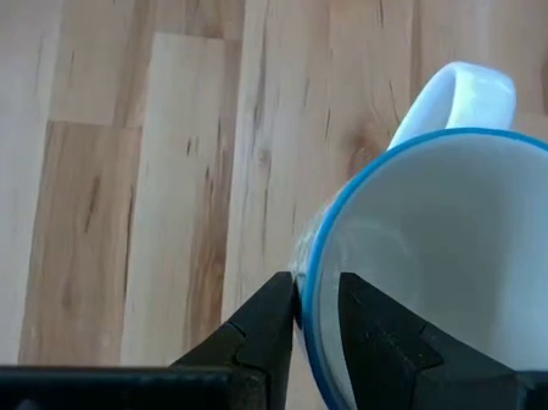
If the image is split into two equal columns numbered 0 and 1 from the left, which holds the handle at (468, 95), column 1 or column 0?
Answer: Column 1.
Which of the white mug at (527, 242) or the handle at (468, 95) survives longer if the picture is cropped upward from its bottom?
Answer: The handle.
Could the gripper sweep through the whole left half of the photo and hit the white mug at (527, 242)?
Answer: No.
